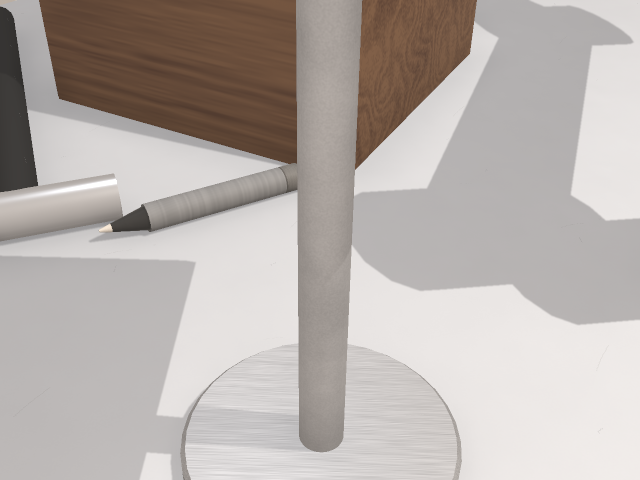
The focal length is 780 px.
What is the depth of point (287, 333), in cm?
37.5
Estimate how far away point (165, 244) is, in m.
0.434
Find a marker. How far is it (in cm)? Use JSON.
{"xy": [207, 200], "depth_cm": 44.7}
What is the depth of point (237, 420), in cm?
32.1
